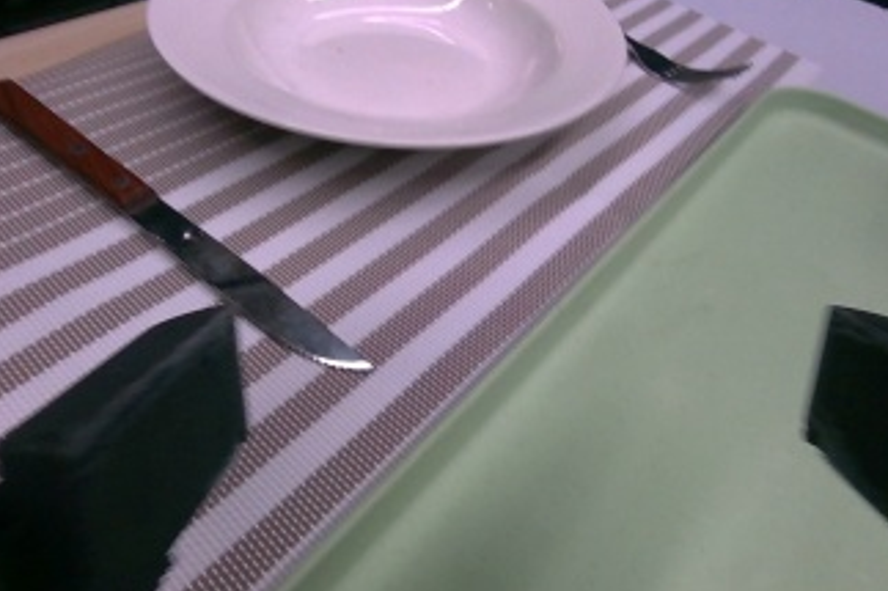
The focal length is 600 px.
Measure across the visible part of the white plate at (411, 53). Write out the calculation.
True size ≈ 19.2 cm
Edge pixels: (163, 53), (622, 53)
Apparent size = 622 − 163 = 459 px
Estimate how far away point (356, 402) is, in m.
0.179
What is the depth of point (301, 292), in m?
0.203
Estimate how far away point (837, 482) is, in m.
0.177
